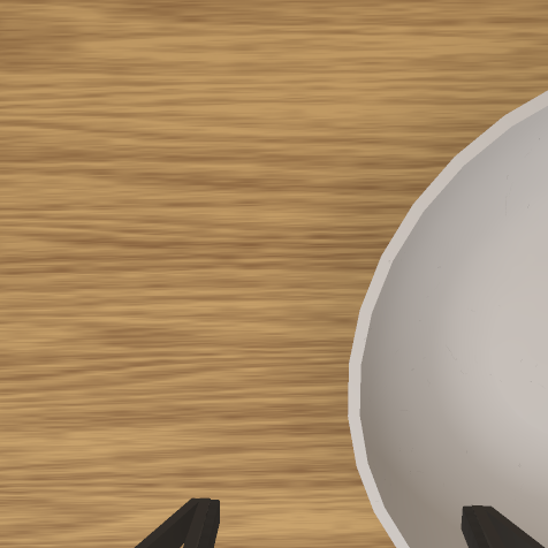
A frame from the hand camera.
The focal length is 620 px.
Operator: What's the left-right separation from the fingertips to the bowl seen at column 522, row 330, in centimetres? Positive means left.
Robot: -5.8
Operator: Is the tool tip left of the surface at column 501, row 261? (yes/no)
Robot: yes
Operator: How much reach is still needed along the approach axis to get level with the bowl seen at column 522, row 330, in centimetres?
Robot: 8.3
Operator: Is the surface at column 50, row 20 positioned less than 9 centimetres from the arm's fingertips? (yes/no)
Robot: no
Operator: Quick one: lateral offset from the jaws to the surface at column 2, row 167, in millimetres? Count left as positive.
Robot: 94
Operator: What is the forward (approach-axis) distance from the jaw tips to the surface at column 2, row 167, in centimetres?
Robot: 7.9
